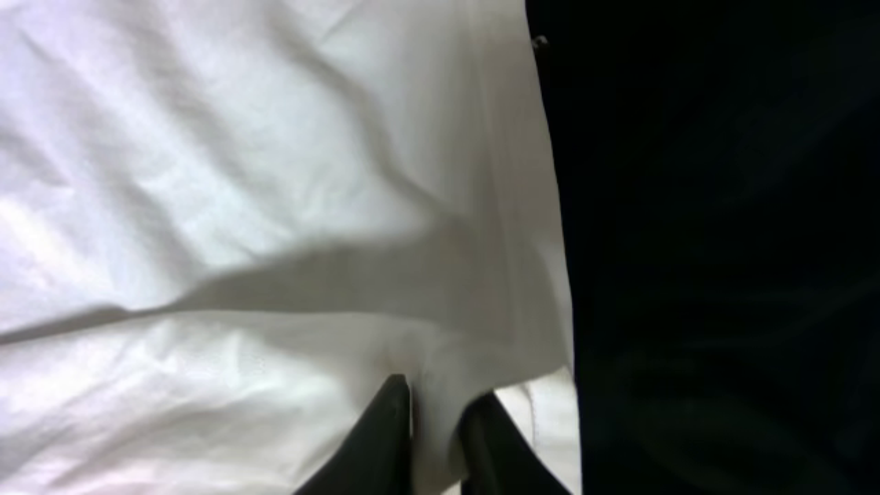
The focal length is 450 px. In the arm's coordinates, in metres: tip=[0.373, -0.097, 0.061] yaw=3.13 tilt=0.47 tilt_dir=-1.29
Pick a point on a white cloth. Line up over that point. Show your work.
White cloth: pixel (277, 165)
Spot straight below the gripper: (460, 350)
Gap right in the picture ≈ -0.072 m
Gap up in the picture ≈ 0.066 m
Picture right, in the arm's axes = (cos(yaw), sin(yaw)) = (cos(3.13), sin(3.13)) = (-1.000, 0.012)
Picture up, in the arm's axes = (-sin(yaw), cos(yaw)) = (-0.012, -1.000)
Move = gap right × picture right + gap up × picture up = -0.072 × (-1.000, 0.012) + 0.066 × (-0.012, -1.000) = (0.071, -0.067) m
Target = tip + move = (0.373, -0.097) + (0.071, -0.067) = (0.444, -0.164) m
Length of the move = √(0.071² + (-0.067)²) = 0.098 m
Lined up already (within 0.02 m)? 0.098 ≥ 0.02, so no
